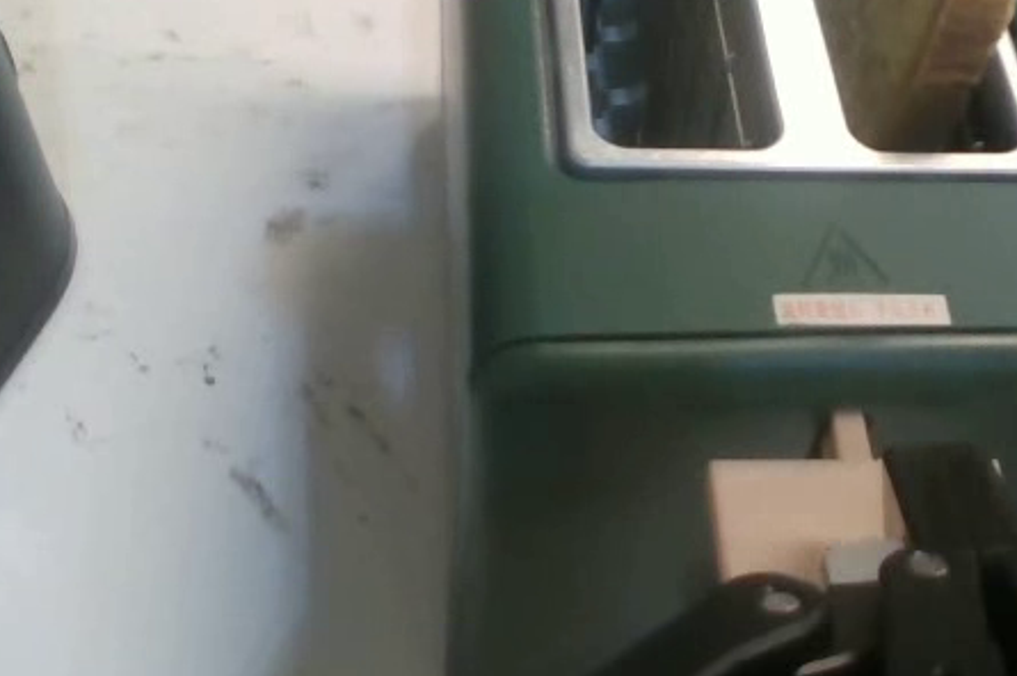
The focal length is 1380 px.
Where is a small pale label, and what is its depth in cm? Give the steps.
Position in the image: (798, 311)
Edge pixels: (775, 310), (947, 310)
Size in the image = 947 - 775 = 172 px
Real size ≈ 2.9 cm
Depth = focal length * real size / size in the image = 1380 * 2.9 / 172 = 23.3 cm
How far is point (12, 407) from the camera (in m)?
0.365
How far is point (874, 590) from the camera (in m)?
0.142
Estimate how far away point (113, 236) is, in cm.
40.3
